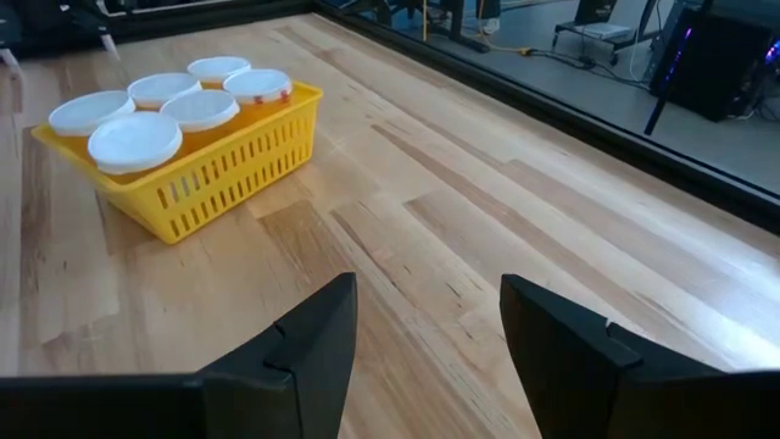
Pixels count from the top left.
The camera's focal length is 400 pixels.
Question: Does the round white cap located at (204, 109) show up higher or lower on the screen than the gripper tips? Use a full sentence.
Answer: In the image, the round white cap located at (204, 109) appears higher than the gripper tips.

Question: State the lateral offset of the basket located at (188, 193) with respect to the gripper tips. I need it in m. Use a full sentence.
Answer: The lateral move that lines the hand up with the basket located at (188, 193) is 0.13 m to the left.

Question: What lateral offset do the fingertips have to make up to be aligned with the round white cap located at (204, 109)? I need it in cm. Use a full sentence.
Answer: Compared with the fingertips, the round white cap located at (204, 109) sits off to the side by 13 cm to the left.

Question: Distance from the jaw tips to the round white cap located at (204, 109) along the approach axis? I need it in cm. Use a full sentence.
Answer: Counting only the direction the gripper points, the round white cap located at (204, 109) is ahead of the jaw tips by 15 cm.

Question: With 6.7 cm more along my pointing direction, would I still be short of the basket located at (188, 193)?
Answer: Yes.

